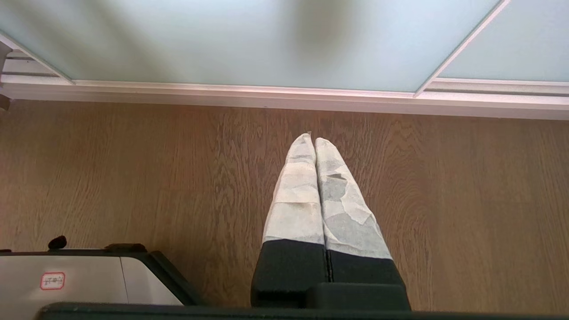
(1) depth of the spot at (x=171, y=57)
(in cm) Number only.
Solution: 57.8
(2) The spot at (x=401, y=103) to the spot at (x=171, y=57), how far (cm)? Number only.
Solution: 54.5
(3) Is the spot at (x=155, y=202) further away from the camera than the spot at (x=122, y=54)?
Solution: yes
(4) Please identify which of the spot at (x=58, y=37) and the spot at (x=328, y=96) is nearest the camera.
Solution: spot at (x=58, y=37)
